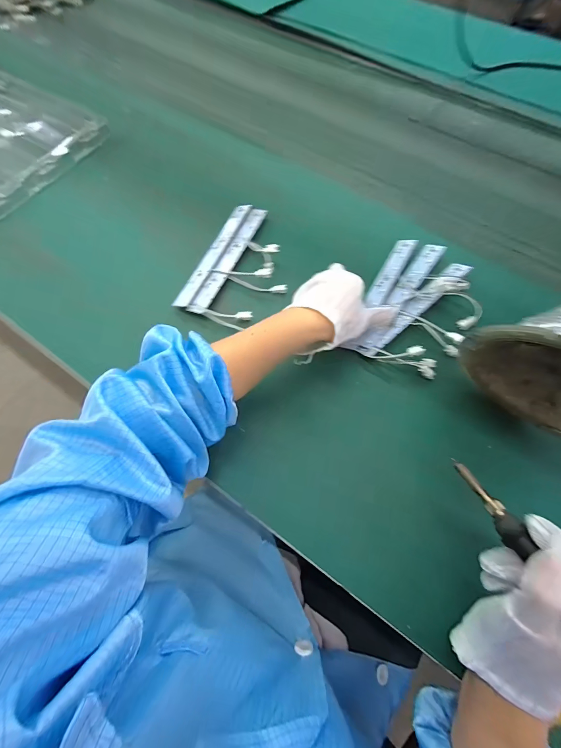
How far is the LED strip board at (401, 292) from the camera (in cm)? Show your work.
Endpoints: (437, 245), (357, 349)
Real size ≈ 17.0 cm
Size in pixels = √((437 − 357)² + (349 − 245)²) = 131 px
Focal length ≈ 300 px
Depth = focal length × real size / size in pixels = 300 × 17.0 / 131 = 38.9 cm
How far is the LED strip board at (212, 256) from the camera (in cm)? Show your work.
Endpoints: (246, 204), (178, 308)
Real size ≈ 17.3 cm
Size in pixels = √((246 − 178)² + (308 − 204)²) = 124 px
Depth = focal length × real size / size in pixels = 300 × 17.3 / 124 = 41.9 cm
